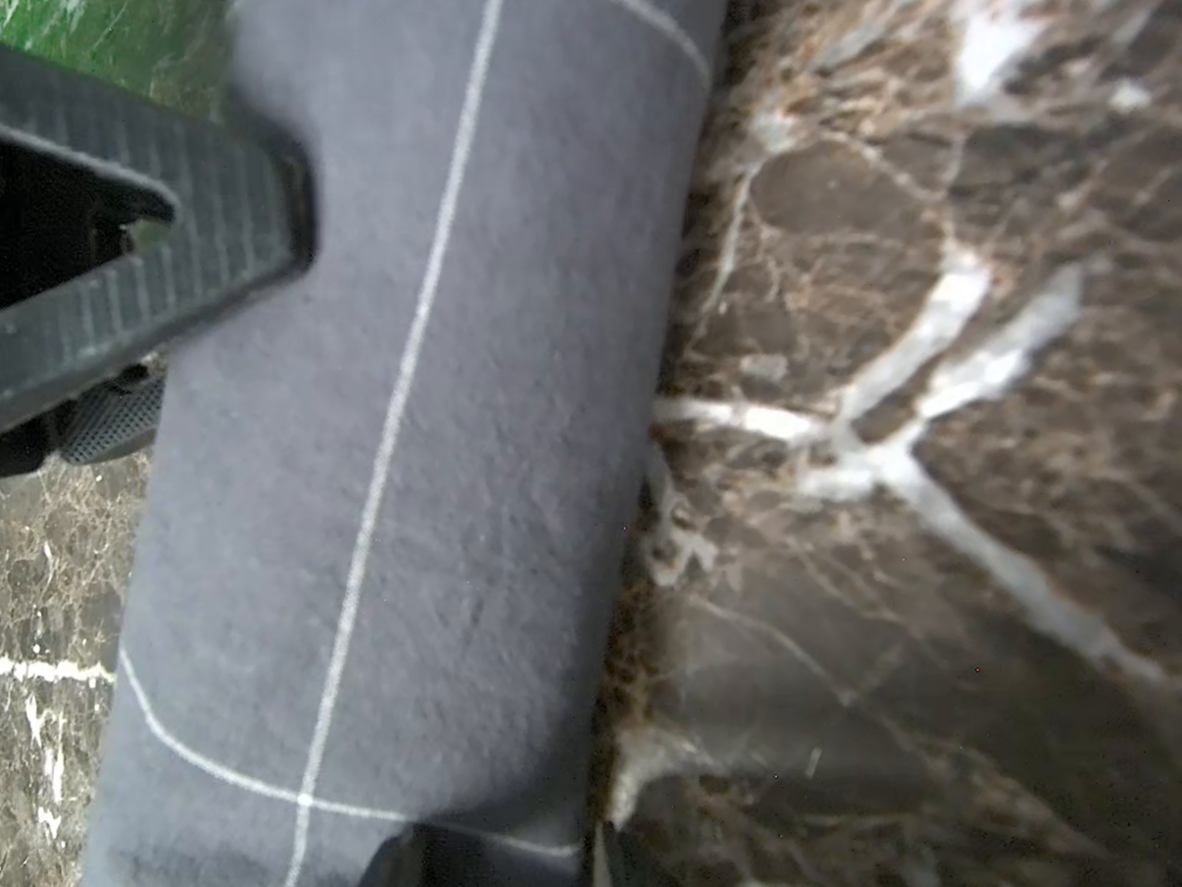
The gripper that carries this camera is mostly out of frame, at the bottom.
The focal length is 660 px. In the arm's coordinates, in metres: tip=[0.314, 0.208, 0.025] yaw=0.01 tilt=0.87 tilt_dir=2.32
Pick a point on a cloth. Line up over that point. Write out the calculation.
Cloth: pixel (404, 428)
Where the gripper would land: (507, 855)
Gap right in the image ≈ 0.003 m
Gap up in the image ≈ 0.053 m
Image right, in the arm's axes = (cos(yaw), sin(yaw)) = (cos(0.01), sin(0.01)) = (1.000, 0.010)
Image up, in the arm's axes = (-sin(yaw), cos(yaw)) = (-0.010, 1.000)
Move = gap right × image right + gap up × image up = 0.003 × (1.000, 0.010) + 0.053 × (-0.010, 1.000) = (0.002, 0.053) m
New position = tip + move = (0.314, 0.208) + (0.002, 0.053) = (0.316, 0.261) m
Distance to move = √(0.002² + 0.053²) = 0.053 m
Lined up to begin with (within 0.02 m)? 0.053 ≥ 0.02, so no
